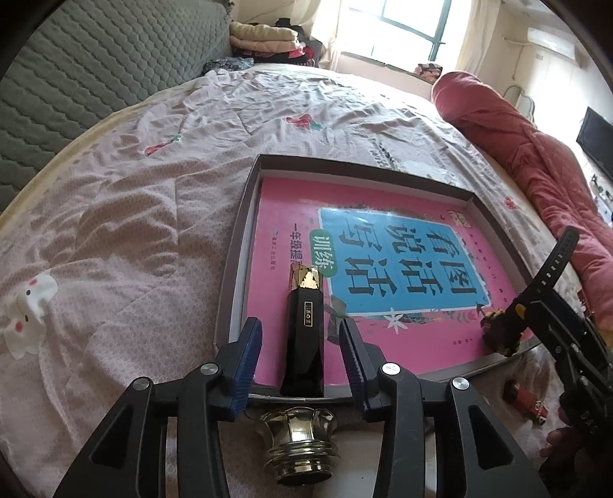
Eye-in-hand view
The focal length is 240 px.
Along the camera's viewing axis, the shallow brown box at [238, 245] is 160 mm out.
The distance between the camera and the spot at pixel [201, 215] comes out to 196 mm.
The estimated depth of the gold cap at [296, 440] from the camera is 80 mm.
From the lens, the spot at pixel [135, 366] is about 104 mm away.
The camera is separated from the pink book at [280, 215] by 212 mm.
Comparing the spot at pixel [414, 202] and the spot at pixel [128, 102], the smaller distance from the camera belongs to the spot at pixel [414, 202].
Between the spot at pixel [142, 282] and the spot at pixel [253, 96], the one that lies farther from the camera is the spot at pixel [253, 96].
In the real scene, the shallow brown box at [238, 245] and the spot at pixel [201, 215] are separated by 67 mm, point to point.
